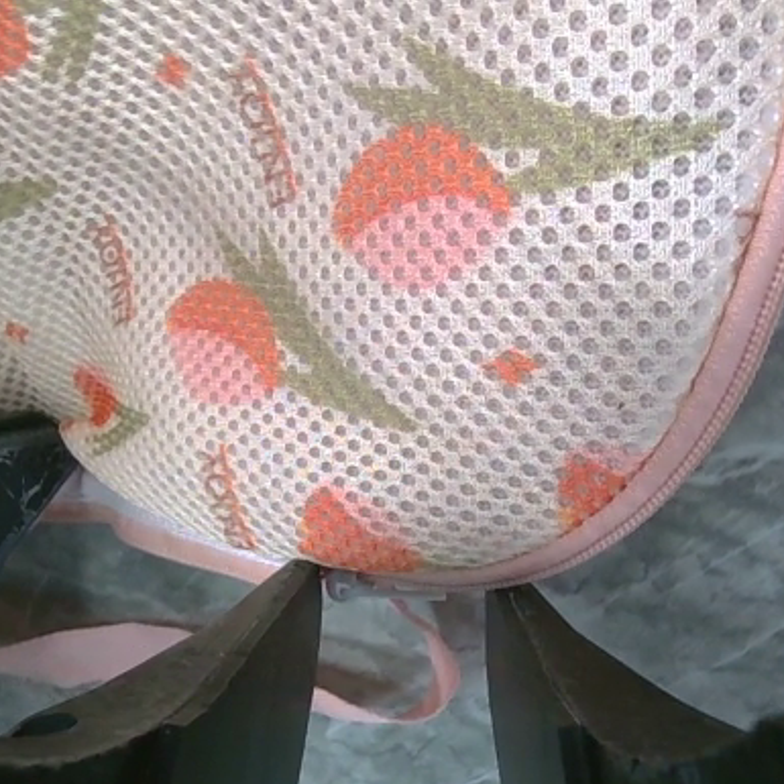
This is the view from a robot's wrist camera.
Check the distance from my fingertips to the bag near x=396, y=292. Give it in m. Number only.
0.057
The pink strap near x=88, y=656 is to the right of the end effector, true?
no
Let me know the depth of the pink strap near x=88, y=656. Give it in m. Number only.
0.214
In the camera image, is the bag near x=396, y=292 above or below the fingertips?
above
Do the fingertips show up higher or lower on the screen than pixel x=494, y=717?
higher
